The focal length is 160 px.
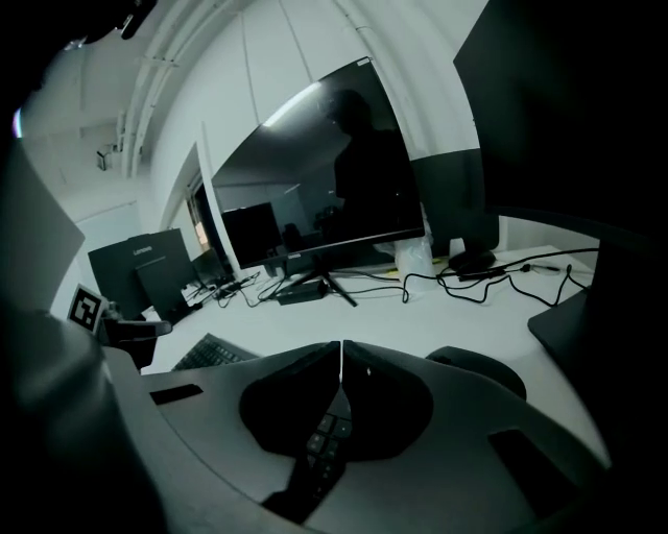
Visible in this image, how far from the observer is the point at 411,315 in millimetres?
233

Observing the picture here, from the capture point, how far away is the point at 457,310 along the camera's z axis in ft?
0.67

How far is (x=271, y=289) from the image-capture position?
0.54 meters

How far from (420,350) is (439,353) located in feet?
0.11

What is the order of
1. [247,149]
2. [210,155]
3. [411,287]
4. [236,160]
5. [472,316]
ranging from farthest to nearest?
[210,155], [236,160], [247,149], [411,287], [472,316]

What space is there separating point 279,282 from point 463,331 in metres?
0.58

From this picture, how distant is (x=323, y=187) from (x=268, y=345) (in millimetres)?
327

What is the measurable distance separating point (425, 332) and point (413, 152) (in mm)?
399

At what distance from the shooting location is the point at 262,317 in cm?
36.9

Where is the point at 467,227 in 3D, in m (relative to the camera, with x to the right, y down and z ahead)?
(0.293, -0.087, 0.301)

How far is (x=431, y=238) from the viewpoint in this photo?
31.6 cm

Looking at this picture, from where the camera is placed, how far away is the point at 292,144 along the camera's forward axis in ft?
0.93

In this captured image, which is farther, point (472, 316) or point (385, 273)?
point (385, 273)

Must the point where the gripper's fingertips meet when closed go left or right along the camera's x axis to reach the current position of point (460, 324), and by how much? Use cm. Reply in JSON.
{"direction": "right", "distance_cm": 17.4}

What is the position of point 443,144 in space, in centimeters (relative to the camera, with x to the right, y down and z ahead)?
(29.3, -34.6, 33.4)

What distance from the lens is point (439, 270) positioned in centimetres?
32.4

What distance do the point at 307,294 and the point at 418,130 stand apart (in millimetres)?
519

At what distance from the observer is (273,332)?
11.76 inches

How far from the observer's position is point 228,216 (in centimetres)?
46.9

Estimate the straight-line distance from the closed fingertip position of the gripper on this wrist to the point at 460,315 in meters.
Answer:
0.20

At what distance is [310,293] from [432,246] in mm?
323

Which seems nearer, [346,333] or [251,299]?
[346,333]

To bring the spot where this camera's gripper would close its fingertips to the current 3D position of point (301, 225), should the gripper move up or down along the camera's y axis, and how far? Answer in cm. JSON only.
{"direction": "up", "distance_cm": 14.7}

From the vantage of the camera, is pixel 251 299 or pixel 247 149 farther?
pixel 251 299

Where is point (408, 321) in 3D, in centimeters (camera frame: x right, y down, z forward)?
(10.5, 8.7, 22.4)

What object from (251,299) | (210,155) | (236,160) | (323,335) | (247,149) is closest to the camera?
(323,335)

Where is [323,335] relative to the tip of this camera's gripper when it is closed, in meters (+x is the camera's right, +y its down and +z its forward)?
(-0.023, 0.067, 0.148)
